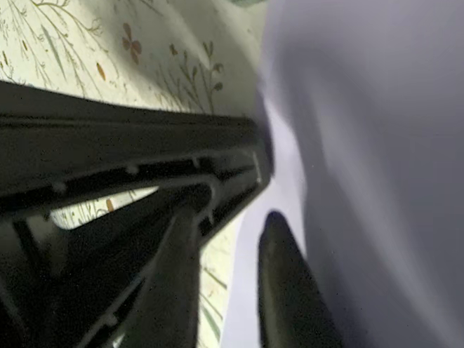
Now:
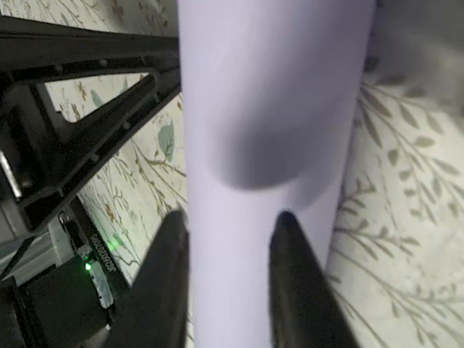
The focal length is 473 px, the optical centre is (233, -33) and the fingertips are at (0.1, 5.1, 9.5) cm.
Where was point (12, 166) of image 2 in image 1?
out of view
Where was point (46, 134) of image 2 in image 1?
[26, 263]
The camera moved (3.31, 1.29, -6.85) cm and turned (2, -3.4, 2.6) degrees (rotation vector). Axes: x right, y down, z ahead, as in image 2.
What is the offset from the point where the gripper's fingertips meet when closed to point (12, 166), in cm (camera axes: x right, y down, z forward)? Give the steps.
In image 1: out of view, so can't triangulate
Depth ~ 15.4 cm
Right of the camera ~ -7.2 cm
Down from the camera ~ 6.0 cm
From the fingertips = (right, down, depth) - fingertips = (-7.2, 6.0, 15.4) - (0.1, 5.1, 9.5) = (-7.3, 0.9, 5.9) cm
Between the fingers? no
